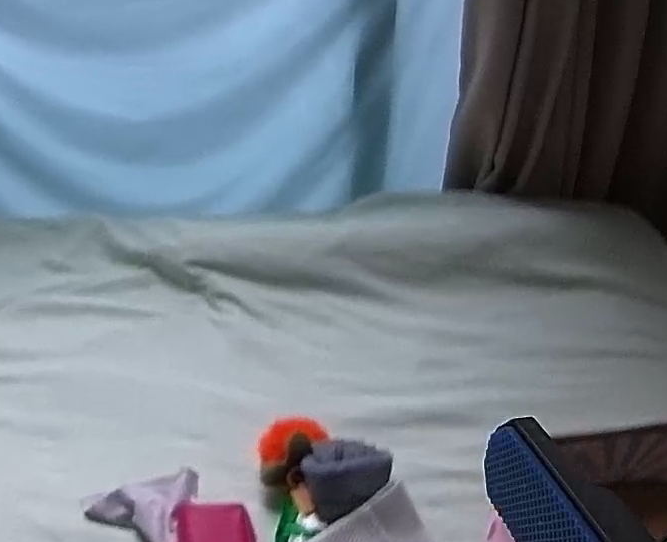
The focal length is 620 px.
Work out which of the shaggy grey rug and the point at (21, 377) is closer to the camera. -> Not in this picture.
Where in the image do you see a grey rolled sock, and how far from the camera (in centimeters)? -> (345, 478), 53 cm
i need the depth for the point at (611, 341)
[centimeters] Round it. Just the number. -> 78
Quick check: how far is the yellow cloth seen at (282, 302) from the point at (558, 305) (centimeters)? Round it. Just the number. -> Yellow cloth not visible.
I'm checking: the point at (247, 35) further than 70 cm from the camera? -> Yes.
